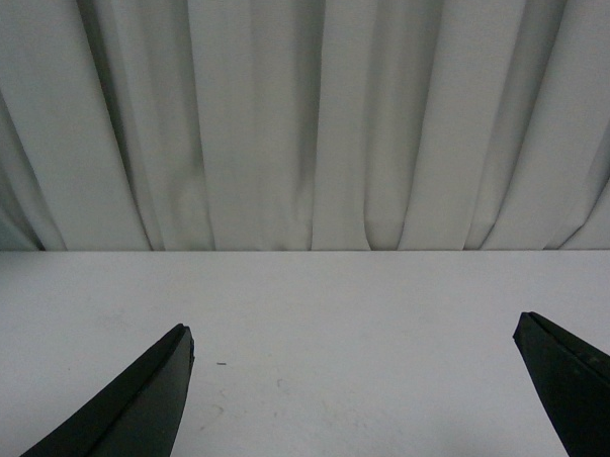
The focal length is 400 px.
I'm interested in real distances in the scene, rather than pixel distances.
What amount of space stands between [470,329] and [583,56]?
299 mm

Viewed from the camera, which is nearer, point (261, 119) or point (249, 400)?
point (249, 400)

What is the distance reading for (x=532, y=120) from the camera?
1.462 ft

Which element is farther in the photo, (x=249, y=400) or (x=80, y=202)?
(x=80, y=202)

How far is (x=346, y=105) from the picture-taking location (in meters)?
0.43

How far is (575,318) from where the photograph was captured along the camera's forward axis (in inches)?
17.38

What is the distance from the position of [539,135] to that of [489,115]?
69 mm

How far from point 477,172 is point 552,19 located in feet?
0.54

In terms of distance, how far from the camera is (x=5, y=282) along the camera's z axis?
0.51 m

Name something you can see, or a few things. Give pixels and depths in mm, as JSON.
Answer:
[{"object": "white table", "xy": [345, 324], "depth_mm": 437}]

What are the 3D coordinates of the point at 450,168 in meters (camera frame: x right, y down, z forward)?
(0.171, -0.071, 0.474)

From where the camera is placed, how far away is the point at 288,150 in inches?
18.42

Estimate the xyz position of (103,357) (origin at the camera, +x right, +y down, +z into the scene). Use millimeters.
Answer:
(-202, 130, 400)

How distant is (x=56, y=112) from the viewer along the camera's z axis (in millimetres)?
437

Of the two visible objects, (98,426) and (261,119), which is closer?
(98,426)

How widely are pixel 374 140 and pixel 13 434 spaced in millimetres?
445

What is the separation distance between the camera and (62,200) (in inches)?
19.99

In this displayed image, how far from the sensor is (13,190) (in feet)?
1.67
